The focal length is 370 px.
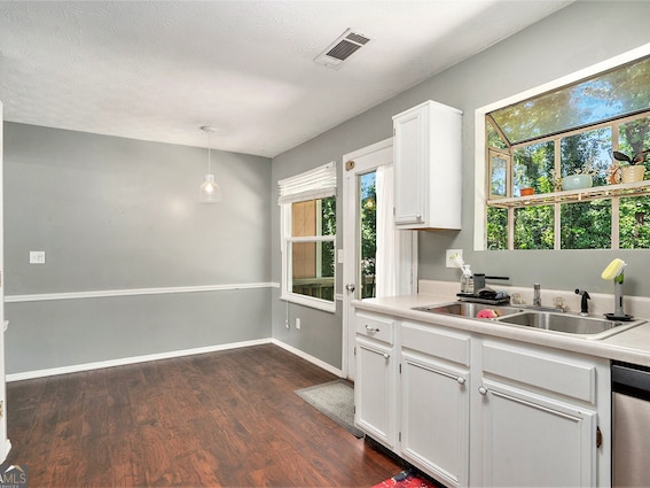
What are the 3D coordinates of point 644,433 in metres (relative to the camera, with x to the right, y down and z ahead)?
(1.03, 0.61, 1.20)

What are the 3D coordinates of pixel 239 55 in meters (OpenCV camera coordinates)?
(-0.56, -1.22, 2.40)

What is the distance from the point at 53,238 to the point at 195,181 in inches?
61.5

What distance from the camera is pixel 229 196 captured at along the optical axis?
15.5 ft

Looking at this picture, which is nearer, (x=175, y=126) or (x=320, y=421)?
(x=320, y=421)

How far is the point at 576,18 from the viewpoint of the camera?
1.90 m

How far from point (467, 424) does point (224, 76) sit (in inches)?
104

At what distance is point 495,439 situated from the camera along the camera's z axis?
1.61 m

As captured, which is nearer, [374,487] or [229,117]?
[374,487]

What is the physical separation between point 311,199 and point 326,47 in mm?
2053

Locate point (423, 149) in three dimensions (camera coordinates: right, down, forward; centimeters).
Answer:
(61, -58, 230)

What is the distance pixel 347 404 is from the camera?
2.96 meters

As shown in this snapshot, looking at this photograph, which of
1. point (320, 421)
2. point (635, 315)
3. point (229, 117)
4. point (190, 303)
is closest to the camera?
point (635, 315)

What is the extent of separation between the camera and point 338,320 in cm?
369

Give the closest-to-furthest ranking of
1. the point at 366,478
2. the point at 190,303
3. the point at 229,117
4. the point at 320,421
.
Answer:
the point at 366,478, the point at 320,421, the point at 229,117, the point at 190,303

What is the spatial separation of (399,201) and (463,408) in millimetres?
1301

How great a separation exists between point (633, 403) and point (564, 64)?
5.41 ft

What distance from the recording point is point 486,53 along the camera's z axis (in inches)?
91.4

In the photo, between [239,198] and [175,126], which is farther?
[239,198]

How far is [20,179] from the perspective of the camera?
3.60 m

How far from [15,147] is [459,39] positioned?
4.06m

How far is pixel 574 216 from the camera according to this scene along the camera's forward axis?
2381 millimetres

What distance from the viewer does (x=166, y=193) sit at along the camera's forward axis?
4.32 m
